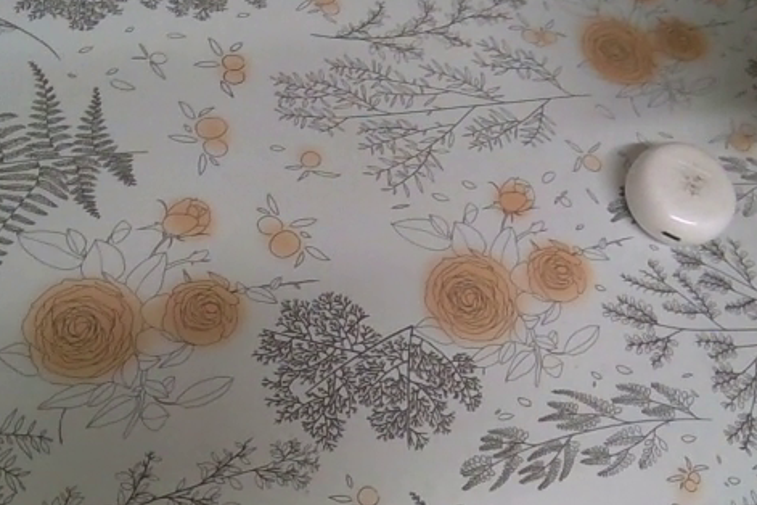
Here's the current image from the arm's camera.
Prompt: Is the charging case more than 110 millimeters in width? Format: JSON
Response: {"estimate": false}

